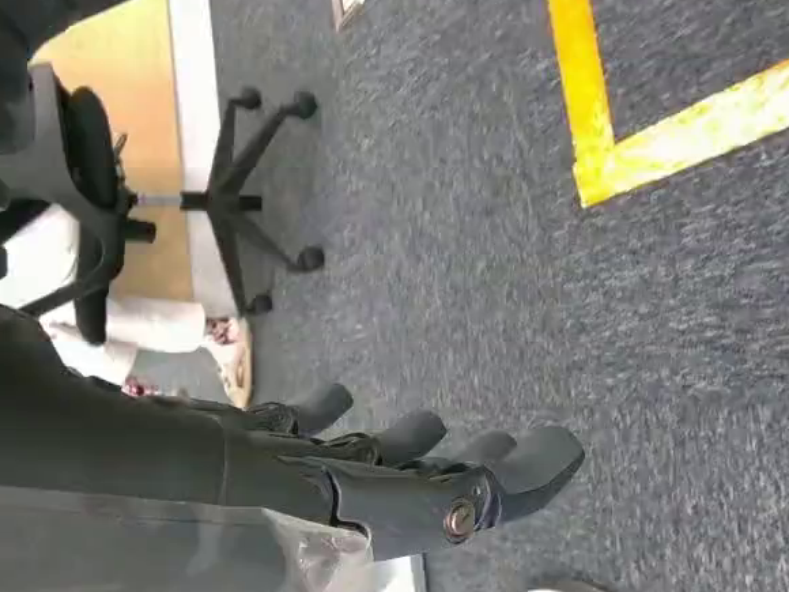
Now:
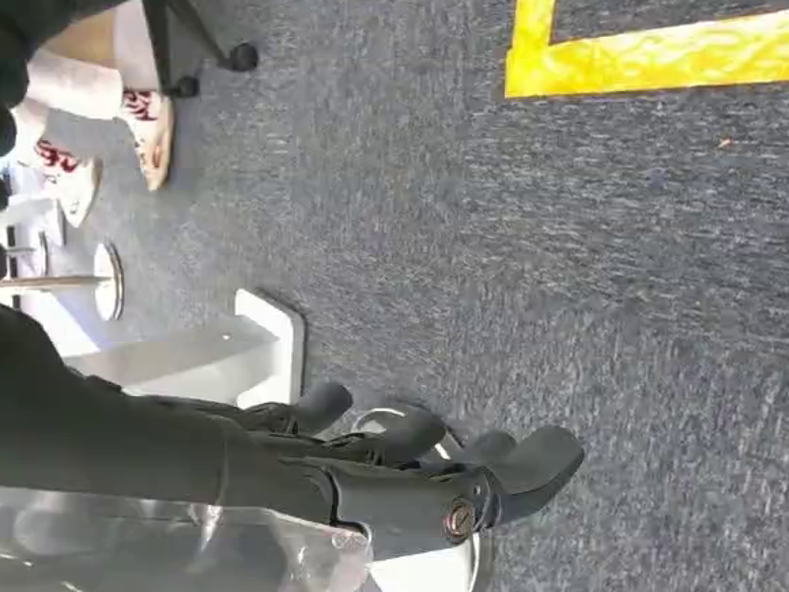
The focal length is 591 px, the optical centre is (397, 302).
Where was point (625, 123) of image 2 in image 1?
[728, 186]
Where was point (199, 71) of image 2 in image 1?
[271, 286]
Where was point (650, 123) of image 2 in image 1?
[759, 176]
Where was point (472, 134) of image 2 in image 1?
[558, 254]
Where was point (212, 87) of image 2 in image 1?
[285, 296]
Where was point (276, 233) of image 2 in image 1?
[369, 420]
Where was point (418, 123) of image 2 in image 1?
[496, 263]
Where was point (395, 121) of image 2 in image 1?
[471, 269]
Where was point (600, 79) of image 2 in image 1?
[684, 155]
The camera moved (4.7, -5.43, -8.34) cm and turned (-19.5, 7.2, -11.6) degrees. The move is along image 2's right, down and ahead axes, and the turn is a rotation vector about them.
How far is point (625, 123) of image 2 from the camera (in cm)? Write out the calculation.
Same point in image 1: (728, 186)
Lens distortion: small
Without the rotation = (728, 186) rotated by (19.5, -7.2, 11.6) degrees = (704, 40)
Shift in y = 40 - 123 = -83 px
Pixels from centre = 40 - 302 = -262 px
Depth = (focal length · move down - pixels from centre · move ahead) / shift = (591 · (-5.43) - (-262) · (-8.34)) / (-83) = (-3209.13 - 2185.08) / (-83) = -5394.21 / (-83) = 65.0 cm
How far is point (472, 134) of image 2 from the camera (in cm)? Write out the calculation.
Same point in image 1: (558, 254)
Lens distortion: small
Without the rotation = (558, 254) rotated by (19.5, -7.2, 11.6) degrees = (518, 72)
Shift in y = 72 - 134 = -62 px
Pixels from centre = 72 - 302 = -230 px
Depth = (focal length · move down - pixels from centre · move ahead) / shift = (591 · (-5.43) - (-230) · (-8.34)) / (-62) = (-3209.13 - 1918.2) / (-62) = -5127.33 / (-62) = 82.7 cm
